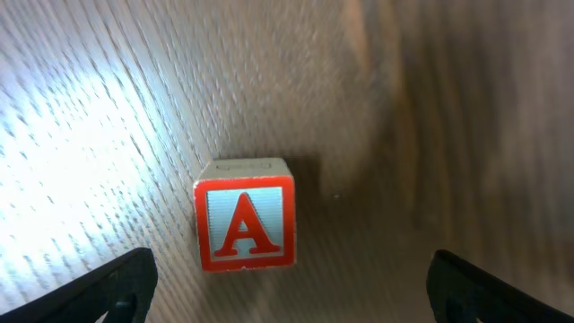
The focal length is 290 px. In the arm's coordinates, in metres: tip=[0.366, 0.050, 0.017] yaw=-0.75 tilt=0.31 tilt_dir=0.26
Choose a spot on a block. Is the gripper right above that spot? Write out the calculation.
Block: pixel (244, 187)
Where the gripper would land: (286, 265)
Gap right in the picture: about -0.013 m
Gap up in the picture: about 0.027 m
Picture right, in the arm's axes = (cos(yaw), sin(yaw)) = (cos(-0.75), sin(-0.75)) = (0.732, -0.682)
Picture up, in the arm's axes = (-sin(yaw), cos(yaw)) = (0.682, 0.732)
Move = gap right * picture right + gap up * picture up = -0.013 * (0.732, -0.682) + 0.027 * (0.682, 0.732) = (0.009, 0.029) m
New position = tip + move = (0.366, 0.050) + (0.009, 0.029) = (0.375, 0.079) m
Distance to move = sqrt(0.009^2 + 0.029^2) = 0.030 m
Lined up (within 0.02 m)? 0.030 >= 0.02, so no
